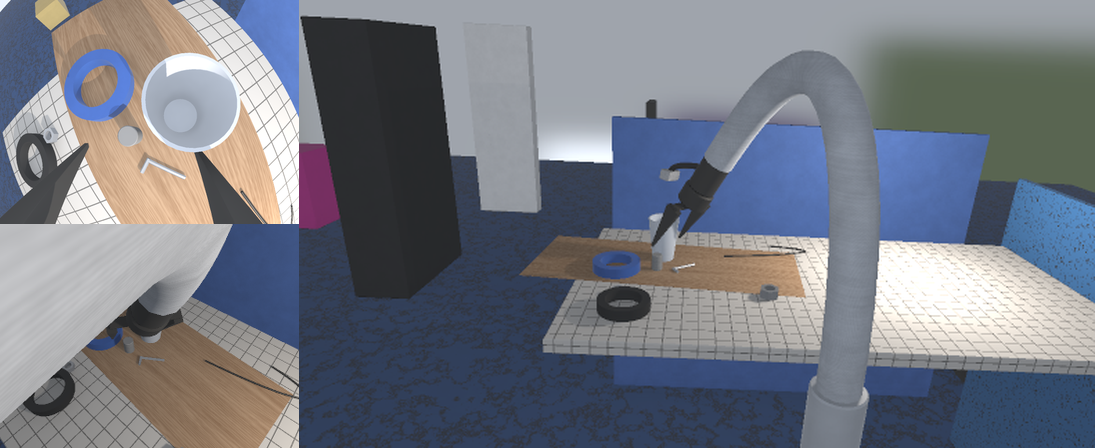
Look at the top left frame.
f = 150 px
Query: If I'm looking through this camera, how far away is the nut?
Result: 0.226 metres.
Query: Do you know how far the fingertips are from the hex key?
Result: 0.073 metres.
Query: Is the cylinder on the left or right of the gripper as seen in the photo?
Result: Left.
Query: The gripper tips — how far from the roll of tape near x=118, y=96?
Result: 0.086 metres.
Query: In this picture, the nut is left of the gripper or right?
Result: Left.
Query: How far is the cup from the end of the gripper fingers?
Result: 0.104 metres.
